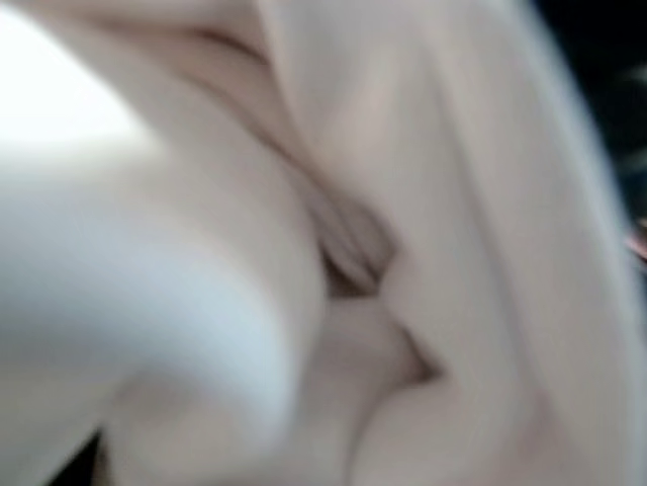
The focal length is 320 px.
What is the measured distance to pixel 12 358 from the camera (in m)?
0.073

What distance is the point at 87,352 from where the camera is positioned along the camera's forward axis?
72 mm

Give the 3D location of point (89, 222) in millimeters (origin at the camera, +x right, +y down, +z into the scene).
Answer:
(-54, -9, 71)

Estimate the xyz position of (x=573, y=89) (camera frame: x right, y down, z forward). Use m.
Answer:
(0.037, -0.026, 0.048)

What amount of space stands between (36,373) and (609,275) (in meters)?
0.125

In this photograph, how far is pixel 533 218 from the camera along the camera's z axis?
0.206 ft

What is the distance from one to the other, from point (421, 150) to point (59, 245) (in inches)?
3.14

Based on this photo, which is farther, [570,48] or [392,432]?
[392,432]

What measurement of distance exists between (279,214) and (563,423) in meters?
0.087

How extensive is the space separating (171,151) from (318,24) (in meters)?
0.043

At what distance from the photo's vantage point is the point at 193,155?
0.076m

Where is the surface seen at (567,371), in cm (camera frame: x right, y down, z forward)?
(5.5, 2.5, 7.4)

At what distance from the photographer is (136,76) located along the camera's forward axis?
73 millimetres

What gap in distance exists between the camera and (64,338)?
70 millimetres

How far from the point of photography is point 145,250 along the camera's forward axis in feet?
0.235

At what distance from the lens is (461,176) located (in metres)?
0.063

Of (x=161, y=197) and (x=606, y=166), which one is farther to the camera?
(x=161, y=197)

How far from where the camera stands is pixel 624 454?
74 mm

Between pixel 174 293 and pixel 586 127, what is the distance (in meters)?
0.085

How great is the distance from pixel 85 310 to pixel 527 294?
3.85 inches

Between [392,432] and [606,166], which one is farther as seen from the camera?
[392,432]
